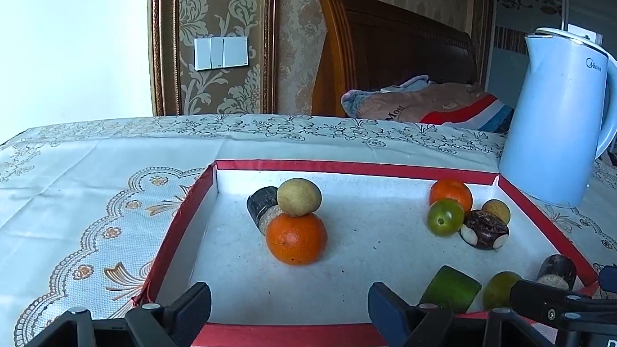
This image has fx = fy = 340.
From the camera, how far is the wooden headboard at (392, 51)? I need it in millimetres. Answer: 1347 mm
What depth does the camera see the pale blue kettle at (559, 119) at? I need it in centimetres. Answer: 32 cm
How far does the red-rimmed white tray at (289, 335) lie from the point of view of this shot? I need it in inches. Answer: 6 in
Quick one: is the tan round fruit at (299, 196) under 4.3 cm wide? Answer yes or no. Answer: Yes
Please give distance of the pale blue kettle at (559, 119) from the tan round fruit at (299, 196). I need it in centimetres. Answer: 37 cm
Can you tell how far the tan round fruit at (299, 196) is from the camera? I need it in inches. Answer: 9 in
